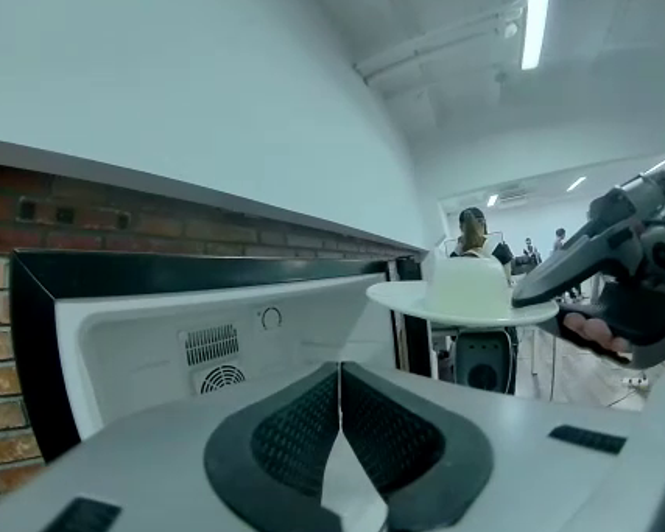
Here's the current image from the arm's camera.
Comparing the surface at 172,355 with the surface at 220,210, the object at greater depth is the surface at 220,210.
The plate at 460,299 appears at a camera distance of 16.8 cm.
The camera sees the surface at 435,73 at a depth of 178.6 cm.
